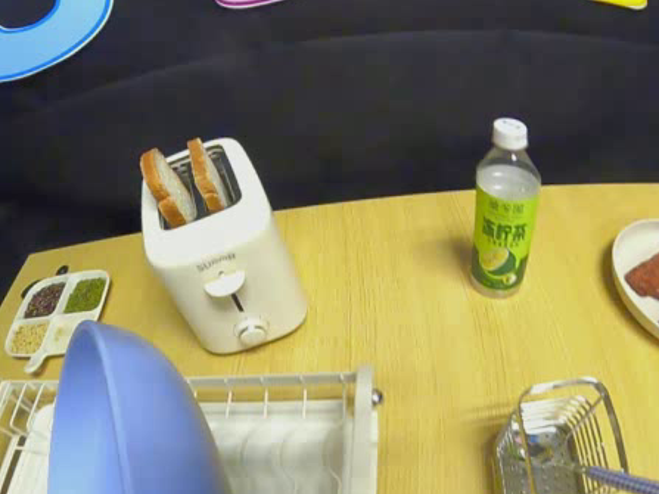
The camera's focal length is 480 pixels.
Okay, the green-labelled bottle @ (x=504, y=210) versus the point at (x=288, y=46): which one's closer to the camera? The green-labelled bottle @ (x=504, y=210).
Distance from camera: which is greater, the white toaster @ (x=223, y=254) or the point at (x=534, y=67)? The point at (x=534, y=67).
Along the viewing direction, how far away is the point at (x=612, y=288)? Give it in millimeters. 496 mm.
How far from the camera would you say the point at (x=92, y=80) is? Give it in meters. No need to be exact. 0.56 m.
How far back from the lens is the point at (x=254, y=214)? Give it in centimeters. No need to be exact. 42 cm.
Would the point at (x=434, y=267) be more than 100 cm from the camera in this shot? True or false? False.
